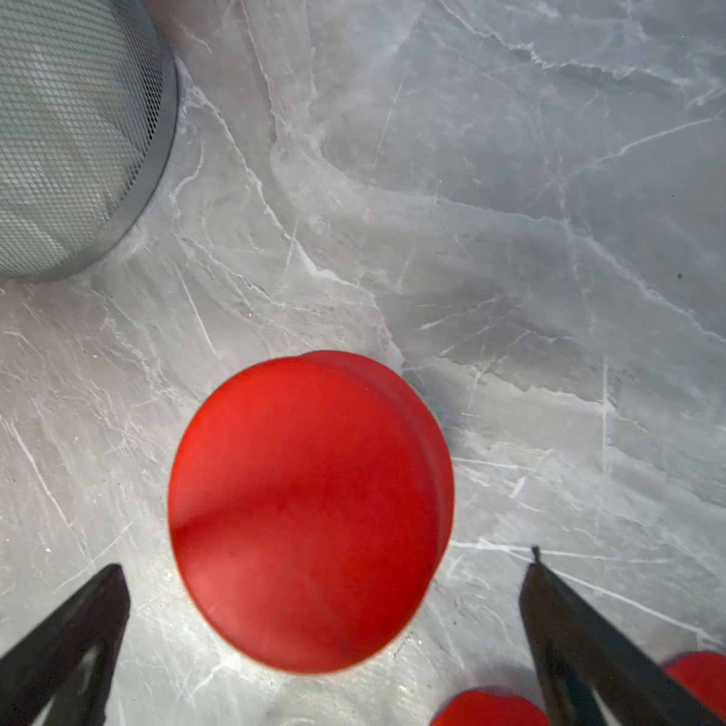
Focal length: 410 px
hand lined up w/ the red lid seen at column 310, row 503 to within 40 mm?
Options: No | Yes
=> Yes
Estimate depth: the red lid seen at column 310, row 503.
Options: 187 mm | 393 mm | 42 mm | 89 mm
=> 89 mm
